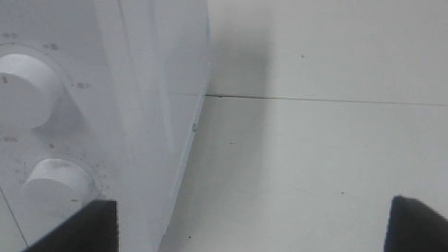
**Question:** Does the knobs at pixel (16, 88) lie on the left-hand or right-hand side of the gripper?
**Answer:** Left.

